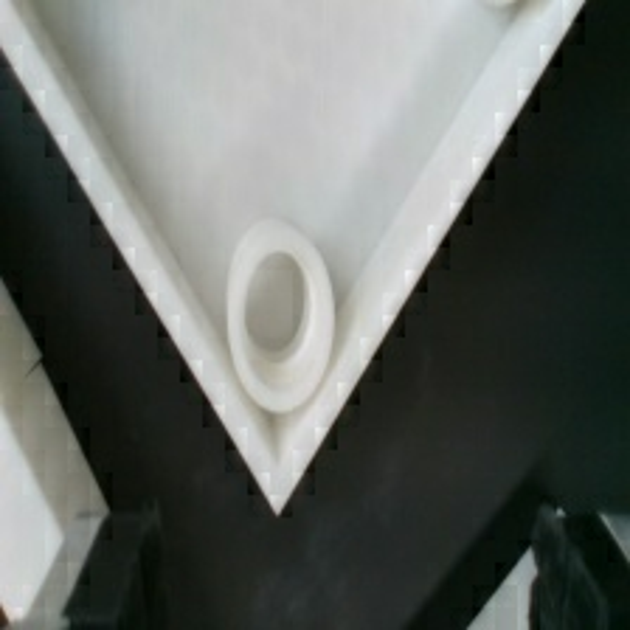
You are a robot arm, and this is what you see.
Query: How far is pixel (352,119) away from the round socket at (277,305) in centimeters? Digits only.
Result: 4.7
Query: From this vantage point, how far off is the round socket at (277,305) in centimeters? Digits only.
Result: 16.0
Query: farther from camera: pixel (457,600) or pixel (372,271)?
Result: pixel (457,600)
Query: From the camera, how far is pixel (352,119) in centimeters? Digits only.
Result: 16.1
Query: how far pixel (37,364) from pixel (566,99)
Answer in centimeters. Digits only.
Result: 20.4
